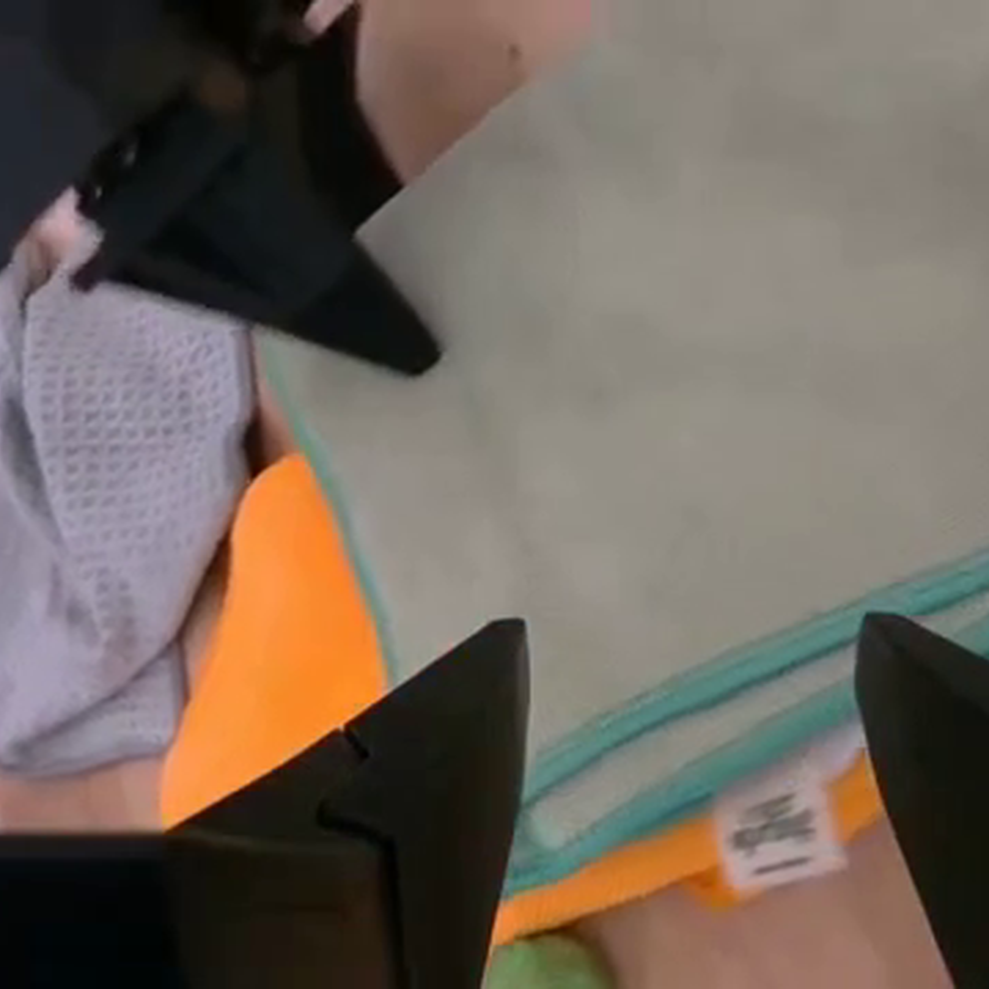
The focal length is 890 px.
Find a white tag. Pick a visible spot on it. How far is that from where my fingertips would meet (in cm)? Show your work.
Where the fingertips would meet: at (691, 650), depth ≈ 10.9 cm
White tag: at (781, 847), depth ≈ 18.6 cm
Ahead = object depth - fingertip depth = 18.6 - 10.9 = 7.7 cm
Right of the fingertips ≈ 2.7 cm
Down from the fingertips ≈ 5.5 cm
Total distance = sqrt(ahead^2 + right^2 + down^2) = sqrt(7.7^2 + 2.7^2 + 5.5^2) = 9.8 cm
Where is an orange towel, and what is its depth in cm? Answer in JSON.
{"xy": [292, 674], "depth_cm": 26.4}
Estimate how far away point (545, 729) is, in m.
0.219
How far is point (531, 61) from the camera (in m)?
0.251
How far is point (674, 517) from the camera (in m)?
0.212
